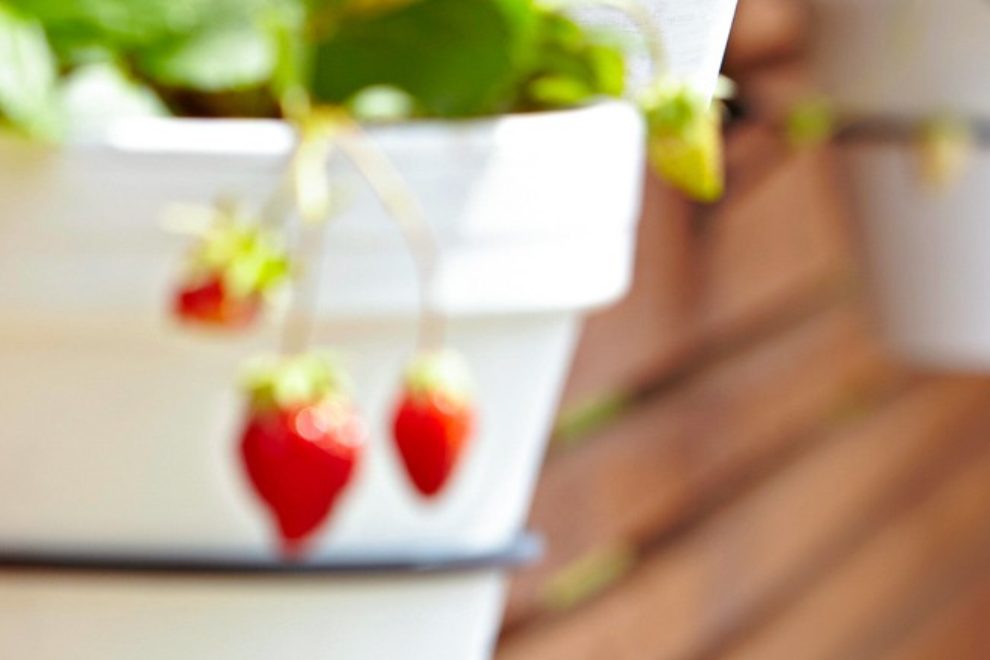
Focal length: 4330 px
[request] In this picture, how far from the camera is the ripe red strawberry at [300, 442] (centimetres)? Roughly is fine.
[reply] 66 cm.
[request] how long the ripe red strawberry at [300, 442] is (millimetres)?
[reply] 29 mm.
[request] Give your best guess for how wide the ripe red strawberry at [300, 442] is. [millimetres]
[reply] 19 mm.
